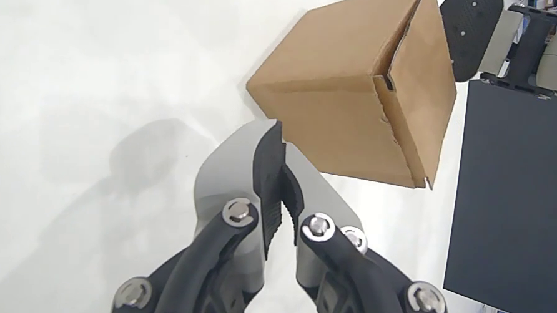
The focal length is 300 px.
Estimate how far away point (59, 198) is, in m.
0.11
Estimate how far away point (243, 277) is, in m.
0.08
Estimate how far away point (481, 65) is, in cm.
18.5
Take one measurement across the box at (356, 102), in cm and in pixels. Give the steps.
True size ≈ 10.9 cm
Opposite edges: (331, 4), (376, 180)
Apparent size = sqrt((376 - 331)^2 + (180 - 4)^2) = 182 px
